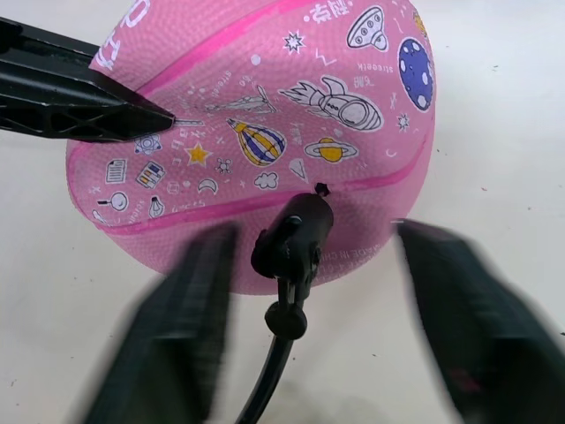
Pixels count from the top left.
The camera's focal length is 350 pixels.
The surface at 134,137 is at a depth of 121 millimetres.
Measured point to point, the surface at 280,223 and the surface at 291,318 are 30 millimetres apart.
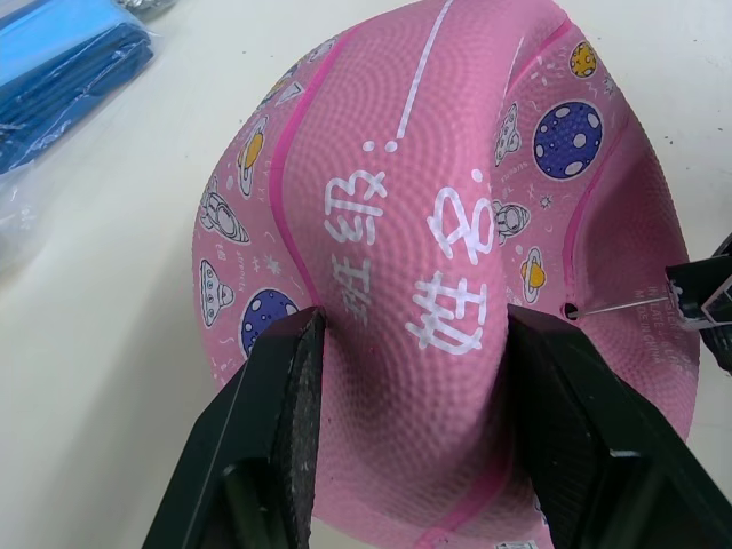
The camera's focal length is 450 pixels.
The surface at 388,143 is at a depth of 77 millimetres.
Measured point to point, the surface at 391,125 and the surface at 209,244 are 74 millimetres apart.
